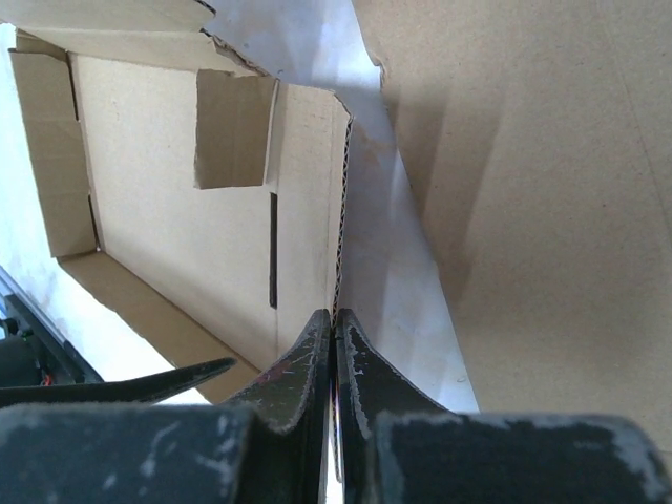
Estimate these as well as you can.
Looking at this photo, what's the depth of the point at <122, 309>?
25.9 centimeters.

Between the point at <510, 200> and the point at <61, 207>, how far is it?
28.1 centimeters.

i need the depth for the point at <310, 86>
15.4 centimeters.

